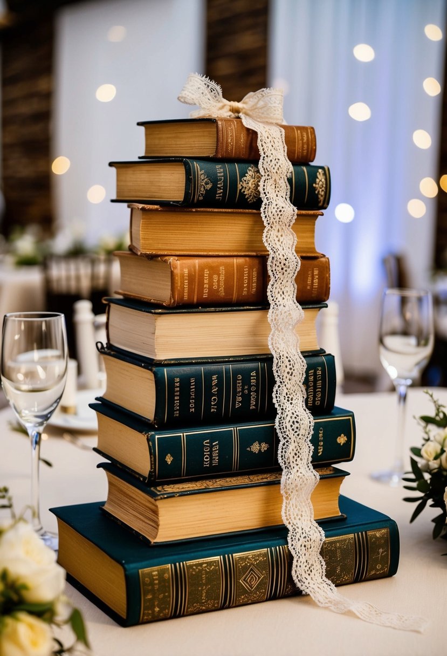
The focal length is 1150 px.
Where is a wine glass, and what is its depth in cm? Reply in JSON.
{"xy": [403, 354], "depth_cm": 127.5}
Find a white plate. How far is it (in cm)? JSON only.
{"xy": [81, 415], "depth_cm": 141.8}
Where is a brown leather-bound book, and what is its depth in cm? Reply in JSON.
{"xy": [212, 280], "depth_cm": 94.5}
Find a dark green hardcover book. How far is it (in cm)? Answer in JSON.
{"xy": [212, 564], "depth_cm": 88.7}
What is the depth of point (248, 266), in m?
0.967
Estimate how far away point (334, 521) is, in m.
0.970
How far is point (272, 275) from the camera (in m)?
0.959
